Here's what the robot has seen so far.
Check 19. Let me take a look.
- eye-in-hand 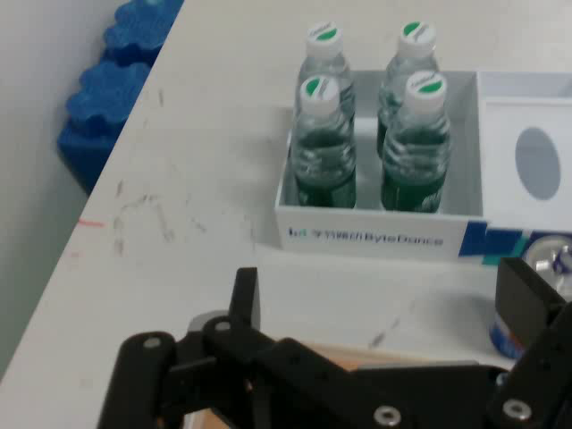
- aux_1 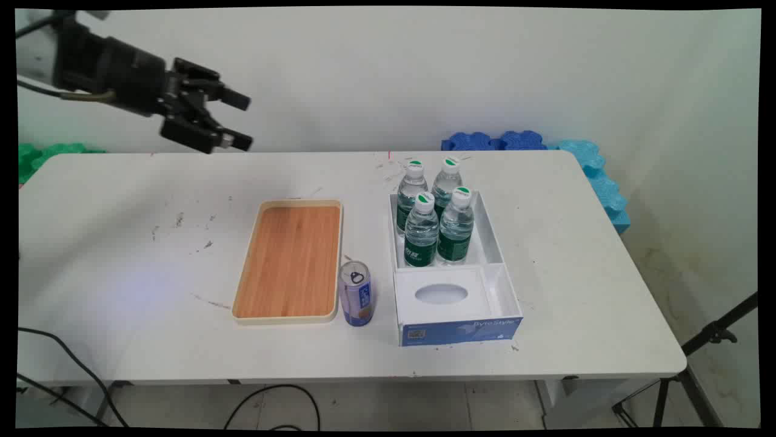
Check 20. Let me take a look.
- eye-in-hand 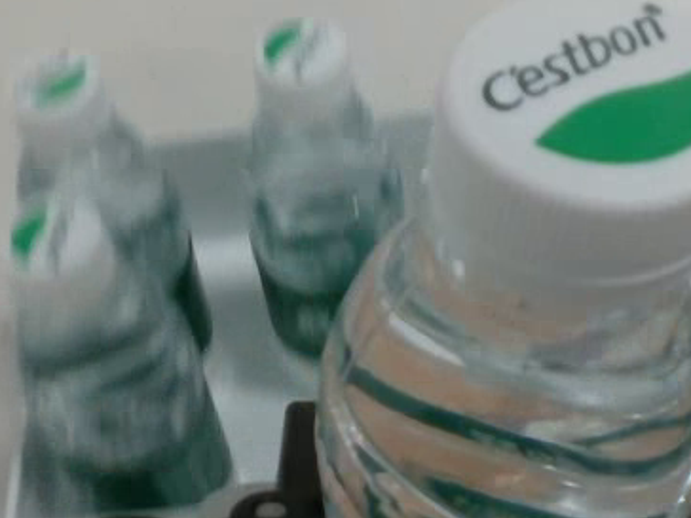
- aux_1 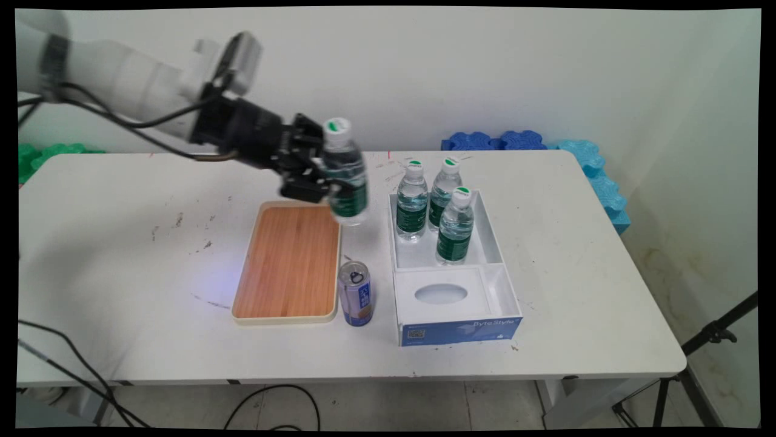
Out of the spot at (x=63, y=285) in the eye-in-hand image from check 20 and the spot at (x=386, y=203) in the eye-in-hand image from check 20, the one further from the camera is the spot at (x=386, y=203) in the eye-in-hand image from check 20.
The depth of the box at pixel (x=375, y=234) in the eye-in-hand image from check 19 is 0.522 metres.
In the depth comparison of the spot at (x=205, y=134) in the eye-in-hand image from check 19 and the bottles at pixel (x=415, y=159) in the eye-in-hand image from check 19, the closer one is the bottles at pixel (x=415, y=159) in the eye-in-hand image from check 19.
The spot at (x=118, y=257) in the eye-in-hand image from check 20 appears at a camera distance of 0.342 metres.
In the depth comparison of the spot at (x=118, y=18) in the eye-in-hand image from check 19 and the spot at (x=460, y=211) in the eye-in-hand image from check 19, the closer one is the spot at (x=460, y=211) in the eye-in-hand image from check 19.
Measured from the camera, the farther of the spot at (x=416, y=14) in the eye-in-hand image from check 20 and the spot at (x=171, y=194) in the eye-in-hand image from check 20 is the spot at (x=416, y=14) in the eye-in-hand image from check 20.
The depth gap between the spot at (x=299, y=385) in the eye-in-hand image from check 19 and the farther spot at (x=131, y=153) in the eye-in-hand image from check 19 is 0.578 metres.
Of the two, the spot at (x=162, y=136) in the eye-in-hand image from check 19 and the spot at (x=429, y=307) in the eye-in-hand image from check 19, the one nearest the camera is the spot at (x=429, y=307) in the eye-in-hand image from check 19.
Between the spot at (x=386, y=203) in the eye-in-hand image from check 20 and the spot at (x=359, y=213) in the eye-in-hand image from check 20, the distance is 0.014 metres.
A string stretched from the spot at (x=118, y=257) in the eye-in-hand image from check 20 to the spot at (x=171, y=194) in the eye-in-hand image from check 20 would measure 0.079 metres.
